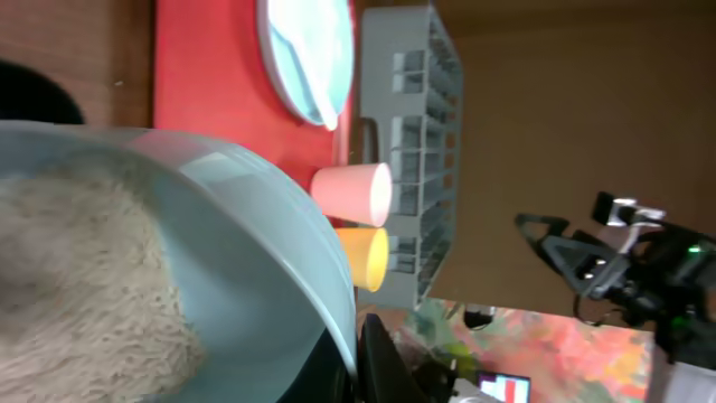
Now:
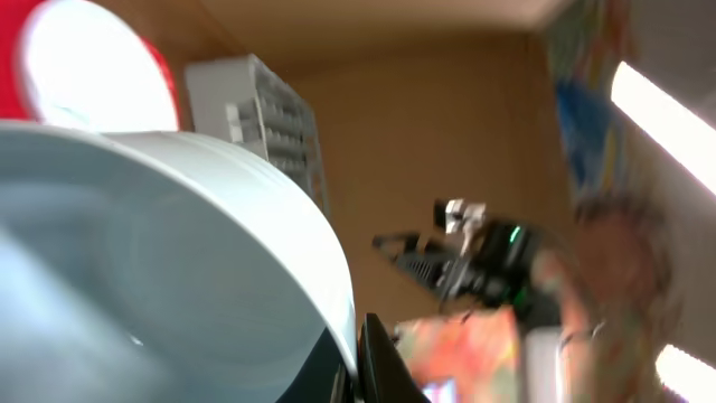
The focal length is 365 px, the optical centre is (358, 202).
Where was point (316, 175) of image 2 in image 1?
[450, 137]
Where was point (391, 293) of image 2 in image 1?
[498, 274]
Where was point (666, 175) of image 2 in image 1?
out of view
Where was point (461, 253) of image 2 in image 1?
[621, 251]
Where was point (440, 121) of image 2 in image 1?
[607, 104]
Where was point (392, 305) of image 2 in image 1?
[497, 286]
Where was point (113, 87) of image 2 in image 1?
[312, 23]
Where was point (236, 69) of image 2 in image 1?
[413, 18]
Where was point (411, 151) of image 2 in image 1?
[561, 132]
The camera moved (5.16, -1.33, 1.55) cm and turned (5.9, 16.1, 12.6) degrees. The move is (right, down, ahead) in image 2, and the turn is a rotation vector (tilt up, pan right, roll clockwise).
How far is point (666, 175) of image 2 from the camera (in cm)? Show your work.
In image 1: out of view, so can't triangulate
Depth by eye: about 160.9 cm
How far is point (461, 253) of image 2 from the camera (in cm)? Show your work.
In image 1: (621, 251)
Lens distortion: small
Without the rotation = (621, 251) rotated by (-5.9, -16.1, -12.6) degrees = (498, 239)
Disparity in x = 498 - 461 = 37 px
Pixels from centre = 498 - 358 = 140 px
Depth = (focal length * move right - pixels from centre * move ahead) / disparity = (365 * 5.16 - 140 * 1.55) / 37 = (1883.4 - 217) / 37 = 1666.4 / 37 = 45.0 cm
